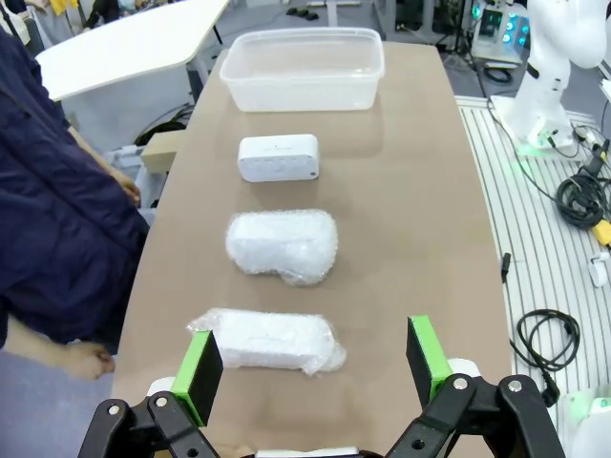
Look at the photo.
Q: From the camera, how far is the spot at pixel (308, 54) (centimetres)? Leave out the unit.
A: 75.9
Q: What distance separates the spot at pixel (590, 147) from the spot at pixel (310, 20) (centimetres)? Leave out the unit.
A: 257.7
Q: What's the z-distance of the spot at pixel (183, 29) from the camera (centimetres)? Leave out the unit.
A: 100.5
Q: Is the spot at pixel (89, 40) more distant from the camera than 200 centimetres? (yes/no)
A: No
